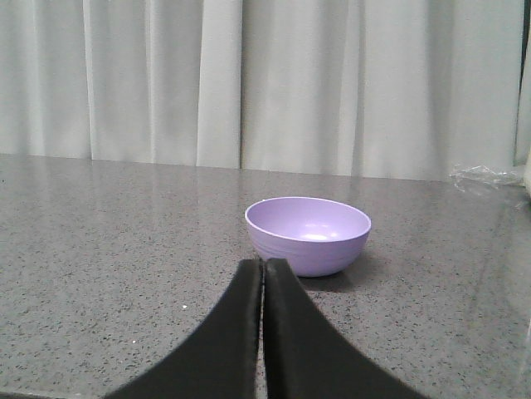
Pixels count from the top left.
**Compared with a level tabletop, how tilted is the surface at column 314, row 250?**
Roughly 75 deg

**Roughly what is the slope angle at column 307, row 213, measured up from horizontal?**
Roughly 70 deg

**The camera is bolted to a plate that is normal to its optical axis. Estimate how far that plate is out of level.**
Roughly 72 deg

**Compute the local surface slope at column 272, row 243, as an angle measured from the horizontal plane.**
Roughly 72 deg

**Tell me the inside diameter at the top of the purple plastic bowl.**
Roughly 13 cm

